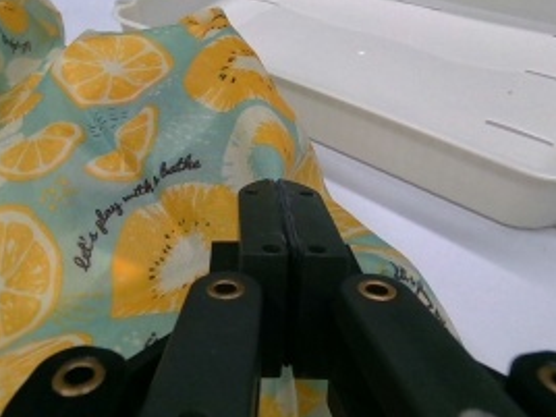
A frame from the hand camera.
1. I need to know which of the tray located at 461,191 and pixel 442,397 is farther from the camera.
the tray located at 461,191
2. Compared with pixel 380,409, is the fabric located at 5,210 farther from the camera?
yes
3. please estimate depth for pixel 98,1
42.4 centimeters
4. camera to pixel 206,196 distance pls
14.9 centimeters
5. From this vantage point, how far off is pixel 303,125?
25.8 centimeters
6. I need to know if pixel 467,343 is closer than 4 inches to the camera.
no
